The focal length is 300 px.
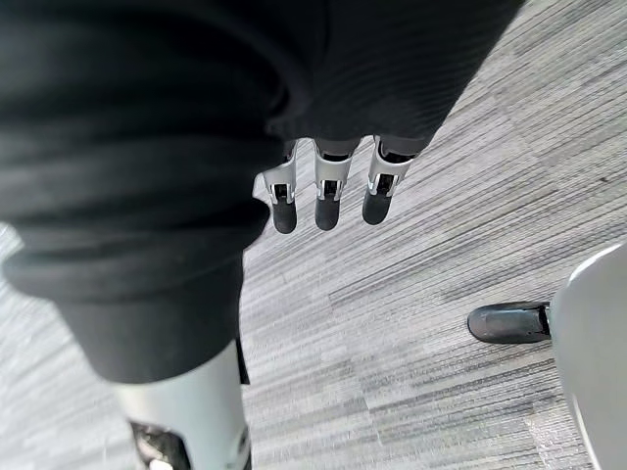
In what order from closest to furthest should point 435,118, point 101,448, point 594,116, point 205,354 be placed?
1. point 205,354
2. point 435,118
3. point 594,116
4. point 101,448

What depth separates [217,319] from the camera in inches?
2.44

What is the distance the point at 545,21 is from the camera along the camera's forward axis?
1.884 ft

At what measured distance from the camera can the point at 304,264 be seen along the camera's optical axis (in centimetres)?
76.5

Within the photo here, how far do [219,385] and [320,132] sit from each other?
6.9cm

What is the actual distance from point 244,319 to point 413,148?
31.59 inches

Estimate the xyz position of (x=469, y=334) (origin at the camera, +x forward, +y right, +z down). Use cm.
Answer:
(56.4, 31.1, 16.5)

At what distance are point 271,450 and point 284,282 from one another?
1.372 ft

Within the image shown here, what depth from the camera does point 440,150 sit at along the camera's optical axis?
0.633m

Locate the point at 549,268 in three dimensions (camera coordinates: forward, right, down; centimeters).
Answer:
(51.8, 42.5, 3.7)

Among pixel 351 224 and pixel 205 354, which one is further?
pixel 351 224

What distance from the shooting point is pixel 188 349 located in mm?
59

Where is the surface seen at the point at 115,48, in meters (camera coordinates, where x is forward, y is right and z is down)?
(0.037, -0.024, -0.025)

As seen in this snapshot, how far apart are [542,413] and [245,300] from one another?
69.1 centimetres

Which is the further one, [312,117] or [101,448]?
[101,448]

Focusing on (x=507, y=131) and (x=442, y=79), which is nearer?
(x=442, y=79)

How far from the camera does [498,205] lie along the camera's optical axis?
56.8 cm

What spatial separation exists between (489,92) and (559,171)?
0.212m

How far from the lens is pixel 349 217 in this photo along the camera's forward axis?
0.714 m

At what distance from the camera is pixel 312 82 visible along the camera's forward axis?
61 mm

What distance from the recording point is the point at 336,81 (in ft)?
0.211

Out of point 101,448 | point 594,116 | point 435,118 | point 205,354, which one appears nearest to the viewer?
point 205,354

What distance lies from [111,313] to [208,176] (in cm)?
3.0
